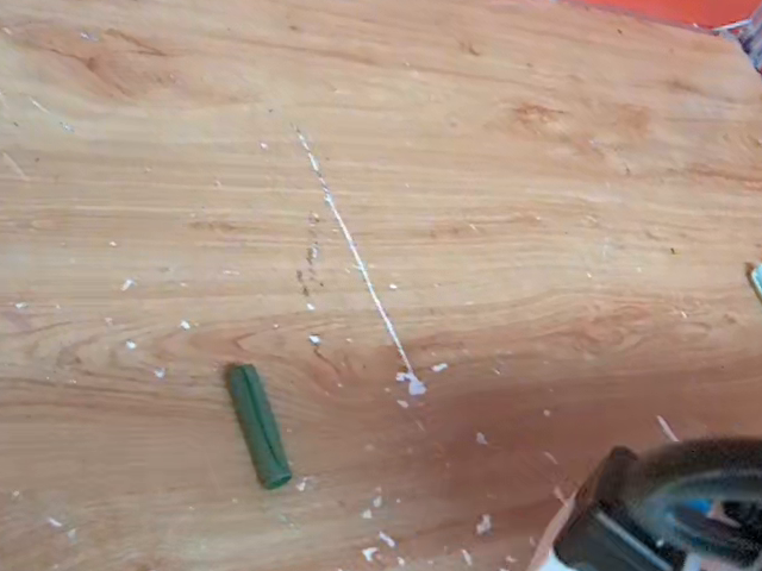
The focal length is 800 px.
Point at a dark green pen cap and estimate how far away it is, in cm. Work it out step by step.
Pixel: (243, 380)
Opposite edges: (238, 364), (279, 487)
Span in pixels = sqrt((279 - 238)**2 + (487 - 364)**2) = 130 px
True span ~ 5.8 cm
Depth = focal length * true span / span in pixels = 800 * 5.8 / 130 = 35.7 cm
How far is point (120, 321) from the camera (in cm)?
37.4
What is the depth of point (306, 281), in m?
0.437
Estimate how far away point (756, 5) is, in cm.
92.7
